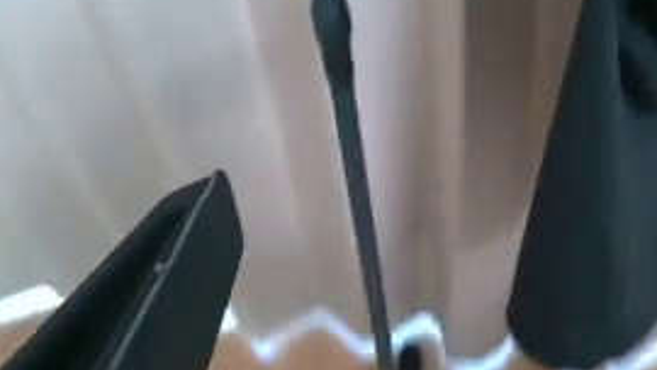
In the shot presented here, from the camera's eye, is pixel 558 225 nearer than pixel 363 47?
Yes

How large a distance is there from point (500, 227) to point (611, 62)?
711mm

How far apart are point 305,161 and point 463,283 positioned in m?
0.305

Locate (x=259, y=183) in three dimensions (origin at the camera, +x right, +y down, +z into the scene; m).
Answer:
(-0.098, -0.001, 1.239)

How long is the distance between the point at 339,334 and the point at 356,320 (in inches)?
3.09

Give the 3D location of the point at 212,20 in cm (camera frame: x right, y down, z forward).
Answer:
(-13.4, -20.0, 102.6)

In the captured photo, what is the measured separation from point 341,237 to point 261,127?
0.743ft

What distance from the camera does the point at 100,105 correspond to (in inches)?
47.03

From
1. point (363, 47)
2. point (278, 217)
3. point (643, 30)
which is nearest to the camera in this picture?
point (643, 30)

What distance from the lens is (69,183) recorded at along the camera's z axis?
1352 millimetres

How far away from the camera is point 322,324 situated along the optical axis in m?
1.517

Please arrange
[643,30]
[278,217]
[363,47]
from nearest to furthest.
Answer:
[643,30] → [363,47] → [278,217]

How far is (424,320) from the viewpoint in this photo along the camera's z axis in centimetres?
139.4

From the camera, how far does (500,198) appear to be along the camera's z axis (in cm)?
110.7

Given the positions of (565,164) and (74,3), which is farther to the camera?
(74,3)

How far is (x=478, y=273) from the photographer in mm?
1216

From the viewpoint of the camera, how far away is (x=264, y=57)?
105.1 centimetres

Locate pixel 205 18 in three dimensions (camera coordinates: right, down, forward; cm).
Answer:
(-14.3, -20.3, 102.8)

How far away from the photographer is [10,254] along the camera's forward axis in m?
1.533

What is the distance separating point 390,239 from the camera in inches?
48.37

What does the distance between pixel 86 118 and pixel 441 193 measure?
20.51 inches

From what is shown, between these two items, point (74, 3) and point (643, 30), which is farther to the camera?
point (74, 3)

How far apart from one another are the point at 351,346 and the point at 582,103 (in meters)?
1.056
